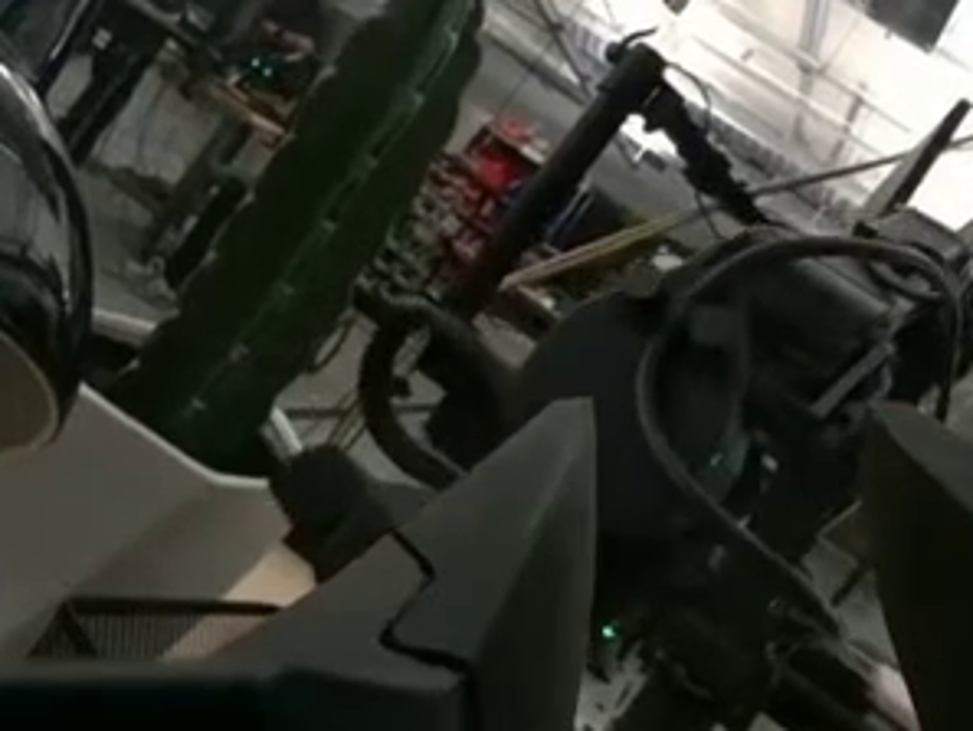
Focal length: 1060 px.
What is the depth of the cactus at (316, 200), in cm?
46.1
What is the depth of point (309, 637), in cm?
6.0
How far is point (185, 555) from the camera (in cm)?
41.5
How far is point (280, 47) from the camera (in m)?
3.983
